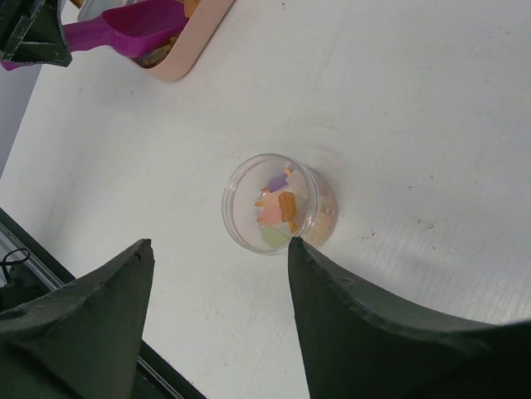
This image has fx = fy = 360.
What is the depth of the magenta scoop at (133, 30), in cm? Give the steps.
Actual size ≈ 14.0 cm
Endpoints: (68, 45), (187, 18)
Size in pixels = √((187 - 68)² + (45 - 18)²) = 122 px
Distance from the camera = focal length · actual size / size in pixels = 360 · 14.0 / 122 = 41.3 cm
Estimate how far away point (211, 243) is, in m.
0.385
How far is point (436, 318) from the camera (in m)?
0.068
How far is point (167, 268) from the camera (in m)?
0.414
